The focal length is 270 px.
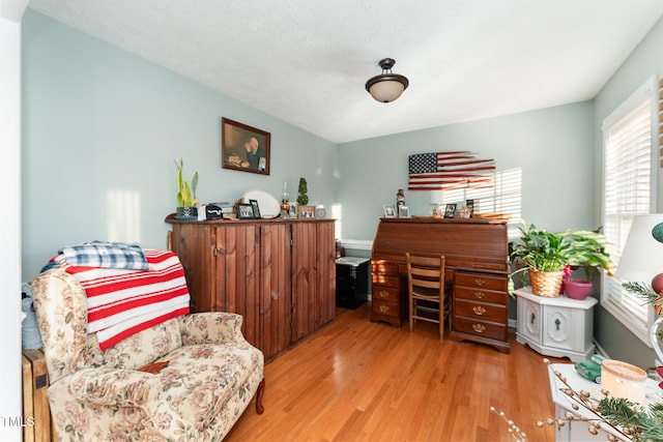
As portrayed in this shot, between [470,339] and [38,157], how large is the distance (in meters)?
3.70

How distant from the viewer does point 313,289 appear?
9.81 ft

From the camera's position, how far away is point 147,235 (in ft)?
6.86

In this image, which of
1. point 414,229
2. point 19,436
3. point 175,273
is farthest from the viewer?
point 414,229

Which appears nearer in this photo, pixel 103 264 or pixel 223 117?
pixel 103 264

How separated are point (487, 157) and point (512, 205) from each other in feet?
2.11

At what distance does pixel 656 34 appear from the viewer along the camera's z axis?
5.54 ft

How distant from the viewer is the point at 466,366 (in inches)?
93.0

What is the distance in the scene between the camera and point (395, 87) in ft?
6.64

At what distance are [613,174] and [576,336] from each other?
1492 millimetres

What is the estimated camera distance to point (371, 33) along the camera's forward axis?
5.69 ft

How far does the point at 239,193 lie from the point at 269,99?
39.4 inches

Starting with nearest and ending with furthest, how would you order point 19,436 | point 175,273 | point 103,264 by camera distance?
point 19,436
point 103,264
point 175,273

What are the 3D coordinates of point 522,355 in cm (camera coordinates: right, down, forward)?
(181, 127, 256)

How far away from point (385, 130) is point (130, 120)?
2924 mm

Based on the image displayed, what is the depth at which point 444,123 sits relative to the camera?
11.4 feet

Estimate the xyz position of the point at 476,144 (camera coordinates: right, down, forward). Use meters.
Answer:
(1.80, -0.95, 3.36)

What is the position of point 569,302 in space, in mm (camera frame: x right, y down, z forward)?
(2182, 751, 2482)

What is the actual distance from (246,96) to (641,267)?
2.95 metres

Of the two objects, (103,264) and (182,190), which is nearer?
(103,264)

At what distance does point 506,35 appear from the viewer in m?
1.74

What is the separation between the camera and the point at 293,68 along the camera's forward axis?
2.17 metres

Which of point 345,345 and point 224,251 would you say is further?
point 345,345
